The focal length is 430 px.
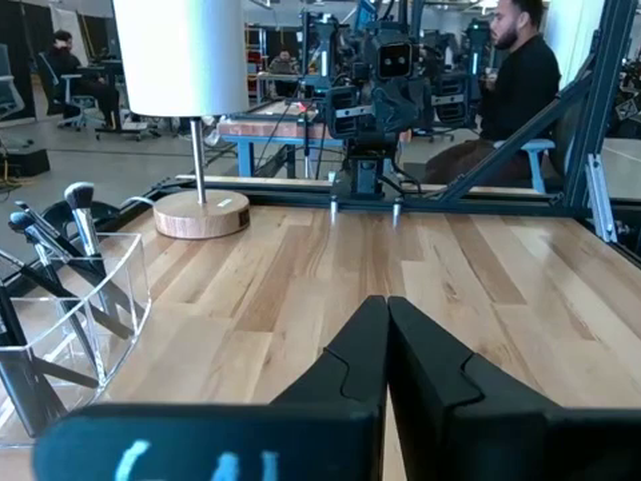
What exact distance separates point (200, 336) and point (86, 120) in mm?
5126

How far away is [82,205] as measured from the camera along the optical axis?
1.369 feet

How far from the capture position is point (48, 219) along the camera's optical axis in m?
0.610

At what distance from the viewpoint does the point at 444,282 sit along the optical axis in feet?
1.638

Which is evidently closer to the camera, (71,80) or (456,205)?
(456,205)

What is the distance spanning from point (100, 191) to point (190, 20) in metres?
3.344

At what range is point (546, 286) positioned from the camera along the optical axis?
19.27 inches

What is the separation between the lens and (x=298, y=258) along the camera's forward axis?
22.24 inches

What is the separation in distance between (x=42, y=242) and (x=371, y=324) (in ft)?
1.213

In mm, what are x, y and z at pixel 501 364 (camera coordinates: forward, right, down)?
(362, 157, 107)

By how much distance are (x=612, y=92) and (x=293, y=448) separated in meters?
0.788

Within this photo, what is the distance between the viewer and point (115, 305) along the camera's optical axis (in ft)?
1.294

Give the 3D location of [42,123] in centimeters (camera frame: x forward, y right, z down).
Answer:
(466.4, -285.8, -120.3)

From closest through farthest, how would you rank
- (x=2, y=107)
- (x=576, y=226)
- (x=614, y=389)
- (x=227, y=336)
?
(x=614, y=389), (x=227, y=336), (x=576, y=226), (x=2, y=107)

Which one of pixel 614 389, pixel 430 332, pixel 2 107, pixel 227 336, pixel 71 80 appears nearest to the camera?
pixel 430 332

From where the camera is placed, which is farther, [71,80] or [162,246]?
[71,80]

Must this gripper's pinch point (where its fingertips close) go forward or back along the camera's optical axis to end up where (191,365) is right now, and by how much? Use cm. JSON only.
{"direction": "forward", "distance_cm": 26.0}

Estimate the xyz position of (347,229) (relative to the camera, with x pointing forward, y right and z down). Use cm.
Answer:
(66.5, 4.3, -1.7)

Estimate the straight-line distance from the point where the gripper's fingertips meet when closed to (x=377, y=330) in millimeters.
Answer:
26

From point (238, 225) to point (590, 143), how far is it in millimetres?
569

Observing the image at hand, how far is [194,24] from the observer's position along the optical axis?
20.58 inches

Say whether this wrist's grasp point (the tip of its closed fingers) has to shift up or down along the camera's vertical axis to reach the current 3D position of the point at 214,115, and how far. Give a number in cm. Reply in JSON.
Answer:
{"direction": "up", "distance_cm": 17.7}

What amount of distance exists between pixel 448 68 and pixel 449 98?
0.039 metres

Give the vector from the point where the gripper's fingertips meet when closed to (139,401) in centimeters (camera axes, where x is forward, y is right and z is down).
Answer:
(22.2, -15.2, 10.0)

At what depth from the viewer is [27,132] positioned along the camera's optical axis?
4.456 metres

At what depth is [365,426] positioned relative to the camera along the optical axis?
0.034 meters
